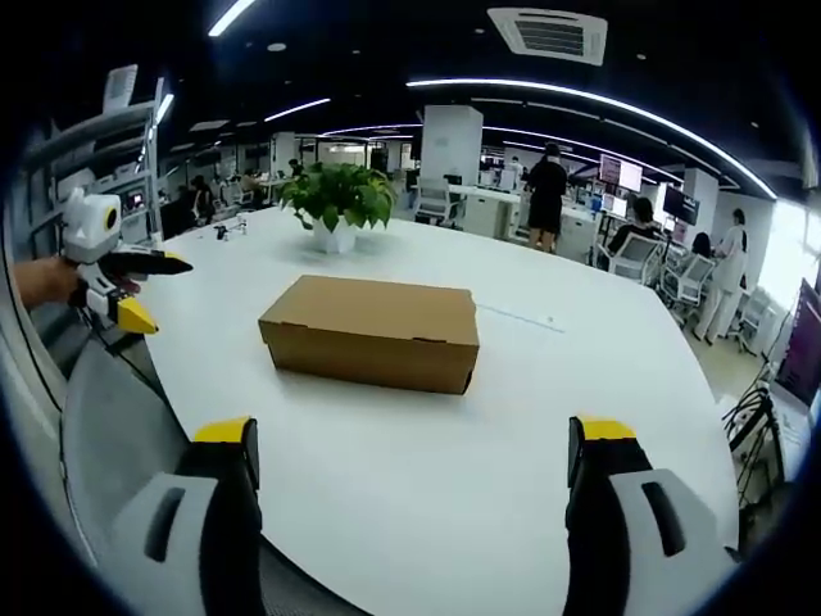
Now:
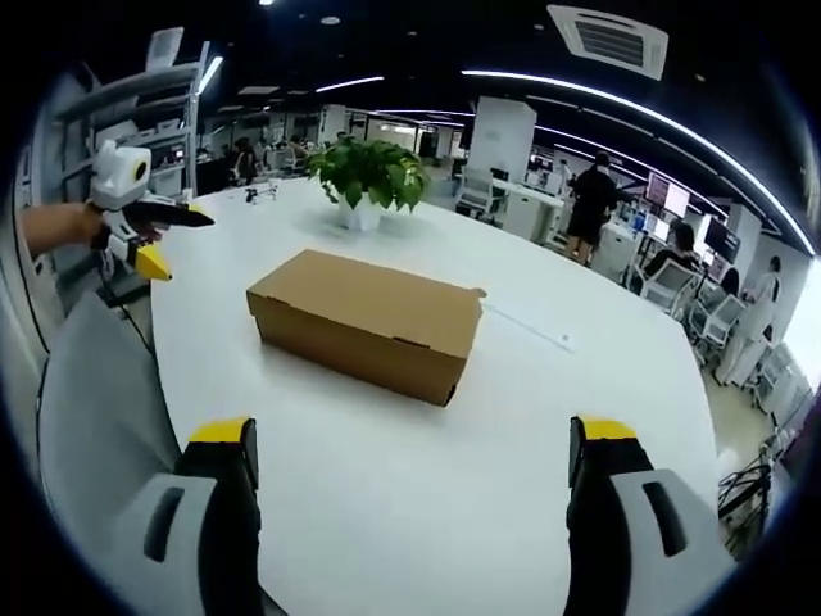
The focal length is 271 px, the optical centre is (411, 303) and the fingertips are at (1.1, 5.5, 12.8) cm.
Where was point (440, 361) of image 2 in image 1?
[456, 353]
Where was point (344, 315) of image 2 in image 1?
[359, 327]
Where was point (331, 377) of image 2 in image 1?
[348, 388]
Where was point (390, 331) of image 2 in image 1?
[408, 334]
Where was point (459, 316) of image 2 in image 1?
[460, 313]
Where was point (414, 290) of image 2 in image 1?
[415, 297]
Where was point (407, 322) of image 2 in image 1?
[417, 325]
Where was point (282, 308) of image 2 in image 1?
[298, 331]
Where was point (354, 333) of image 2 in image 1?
[373, 341]
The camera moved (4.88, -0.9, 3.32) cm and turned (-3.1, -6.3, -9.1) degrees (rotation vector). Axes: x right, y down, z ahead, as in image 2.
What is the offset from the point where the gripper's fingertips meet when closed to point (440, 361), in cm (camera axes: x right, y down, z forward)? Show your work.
Same point in image 1: (456, 353)
Lens distortion: small
Corrected for the turn = (456, 353) rotated by (3.1, 6.3, 9.1) degrees = (479, 348)
Disparity in x = 479 - 440 = 39 px
Pixels from centre = 479 - 411 = 68 px
Depth = (focal length × move right - pixels from centre × move ahead) / disparity = (271 × 4.88 - 68 × 3.32) / 39 = (1322.48 - 225.76) / 39 = 1096.72 / 39 = 28.1 cm
Right of the camera ≈ 3.1 cm
Down from the camera ≈ 6.2 cm
From the fingertips = (right, down, depth) - fingertips = (3.1, 6.2, 28.1) - (1.1, 5.5, 12.8) = (2.0, 0.7, 15.3) cm
Is that point where the fingertips would close? no
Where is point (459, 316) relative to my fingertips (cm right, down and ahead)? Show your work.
Same point in image 1: (460, 313)
Lens distortion: small
Corrected for the turn = (460, 313) rotated by (3.1, 6.3, 9.1) degrees = (490, 309)
Disparity in x = 490 - 459 = 31 px
Pixels from centre = 490 - 411 = 79 px
Depth = (focal length × move right - pixels from centre × move ahead) / disparity = (271 × 4.88 - 79 × 3.32) / 31 = (1322.48 - 262.28) / 31 = 1060.2 / 31 = 34.2 cm
Right of the camera ≈ 6.2 cm
Down from the camera ≈ 1.7 cm
From the fingertips = (right, down, depth) - fingertips = (6.2, 1.7, 34.2) - (1.1, 5.5, 12.8) = (5.1, -3.8, 21.4) cm
Is that point where the fingertips would close? no
